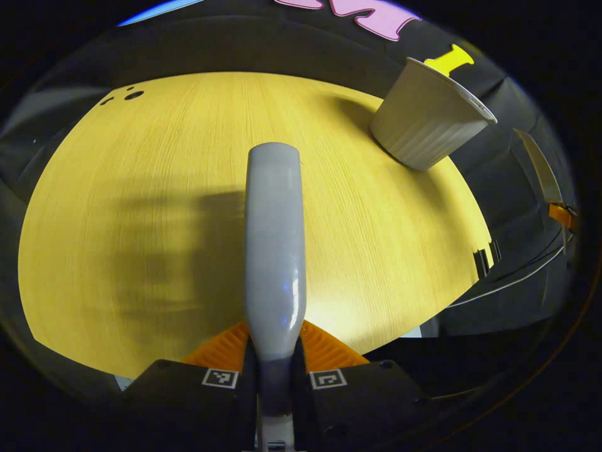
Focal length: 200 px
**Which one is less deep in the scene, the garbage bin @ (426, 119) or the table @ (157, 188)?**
The table is closer.

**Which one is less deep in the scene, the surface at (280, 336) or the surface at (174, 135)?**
The surface at (280, 336) is closer.

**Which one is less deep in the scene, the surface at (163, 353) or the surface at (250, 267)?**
The surface at (250, 267) is closer.

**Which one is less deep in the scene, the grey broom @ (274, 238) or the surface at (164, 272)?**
The grey broom @ (274, 238) is closer.

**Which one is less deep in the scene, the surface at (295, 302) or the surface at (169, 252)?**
The surface at (295, 302) is closer.

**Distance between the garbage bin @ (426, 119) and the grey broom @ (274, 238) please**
Looks like 32.4 centimeters.

